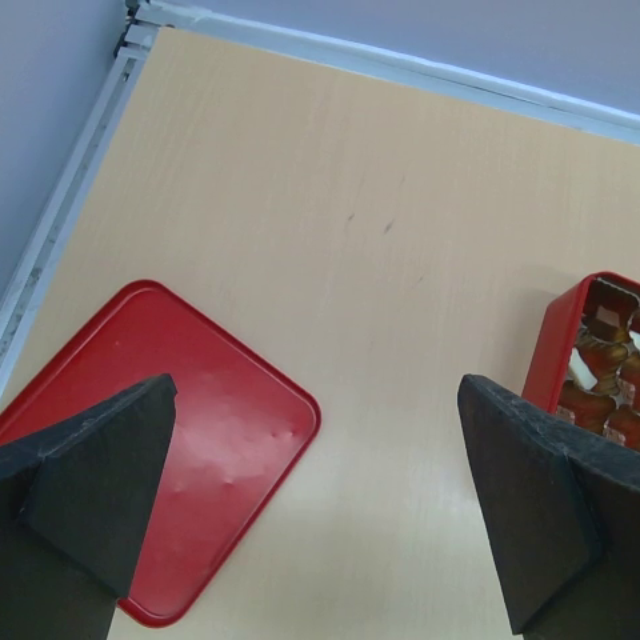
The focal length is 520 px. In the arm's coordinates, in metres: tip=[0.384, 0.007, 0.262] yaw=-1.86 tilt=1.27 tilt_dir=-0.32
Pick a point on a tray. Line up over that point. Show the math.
Tray: pixel (246, 420)
Going straight down, the gripper lands at: (294, 476)
Error right in the image ≈ -0.037 m
Error up in the image ≈ 0.039 m
Image right, in the arm's axes = (cos(yaw), sin(yaw)) = (cos(-1.86), sin(-1.86)) = (-0.285, -0.958)
Image up, in the arm's axes = (-sin(yaw), cos(yaw)) = (0.958, -0.285)
Move = error right * image right + error up * image up = -0.037 * (-0.285, -0.958) + 0.039 * (0.958, -0.285) = (0.048, 0.024) m
Goal = tip + move = (0.384, 0.007) + (0.048, 0.024) = (0.432, 0.031) m
Distance to move = sqrt(0.048^2 + 0.024^2) = 0.054 m
Lined up already (within 0.02 m)? 0.054 >= 0.02, so no
